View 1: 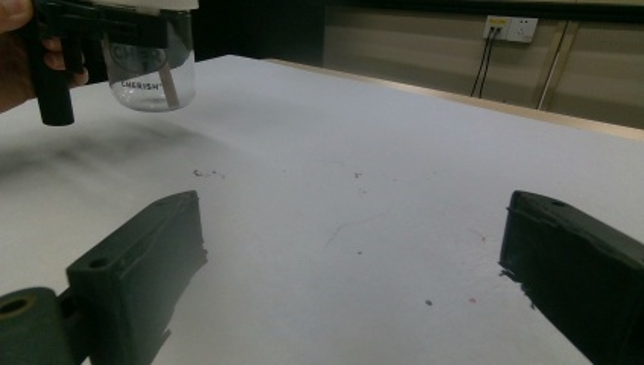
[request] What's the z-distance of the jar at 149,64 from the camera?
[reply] ~267 mm.
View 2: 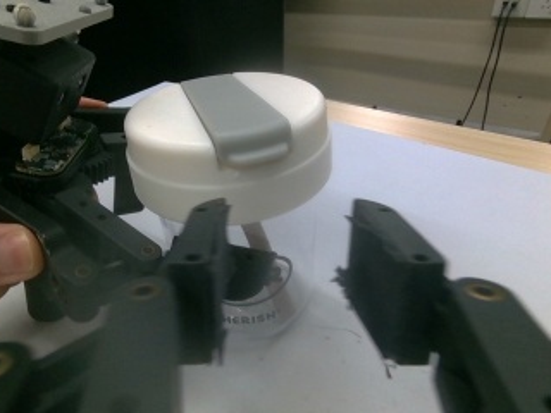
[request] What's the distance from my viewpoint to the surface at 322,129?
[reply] ~137 mm.
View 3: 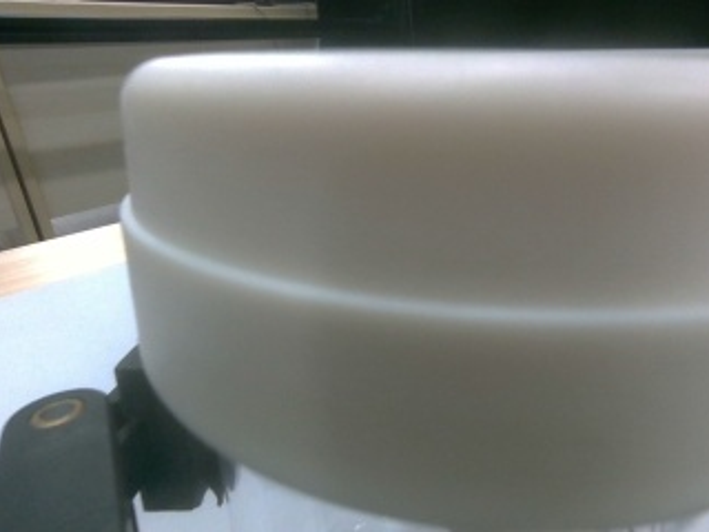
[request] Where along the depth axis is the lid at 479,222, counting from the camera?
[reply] ~50 mm.
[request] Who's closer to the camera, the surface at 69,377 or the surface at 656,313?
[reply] The surface at 656,313.
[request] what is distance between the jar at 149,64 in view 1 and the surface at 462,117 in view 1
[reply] ~312 mm.
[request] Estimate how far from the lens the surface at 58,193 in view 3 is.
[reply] ~1295 mm.
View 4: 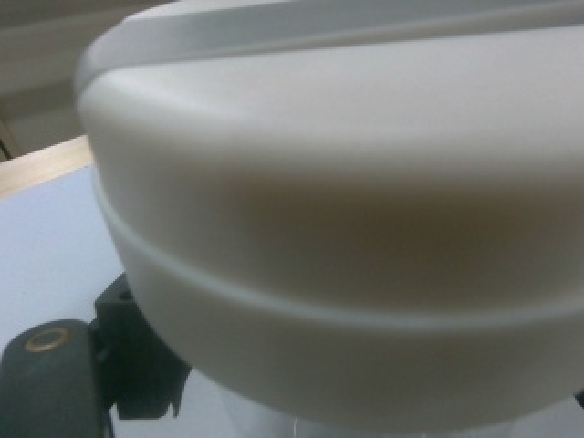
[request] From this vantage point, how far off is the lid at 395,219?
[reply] ~46 mm.
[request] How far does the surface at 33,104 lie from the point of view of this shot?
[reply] ~1221 mm.
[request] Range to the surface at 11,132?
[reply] ~1208 mm.
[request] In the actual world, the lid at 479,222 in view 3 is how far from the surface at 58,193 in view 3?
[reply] ~1474 mm.
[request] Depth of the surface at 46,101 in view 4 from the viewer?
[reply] ~1241 mm.
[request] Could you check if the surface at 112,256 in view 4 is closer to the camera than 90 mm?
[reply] No.
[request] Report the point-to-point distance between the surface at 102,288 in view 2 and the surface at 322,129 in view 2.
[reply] ~91 mm.
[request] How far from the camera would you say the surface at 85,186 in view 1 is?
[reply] ~257 mm.
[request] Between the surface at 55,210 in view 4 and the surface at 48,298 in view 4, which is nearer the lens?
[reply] The surface at 48,298 in view 4.
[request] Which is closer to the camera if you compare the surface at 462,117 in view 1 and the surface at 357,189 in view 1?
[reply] The surface at 357,189 in view 1.
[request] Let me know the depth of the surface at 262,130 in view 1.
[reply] ~345 mm.
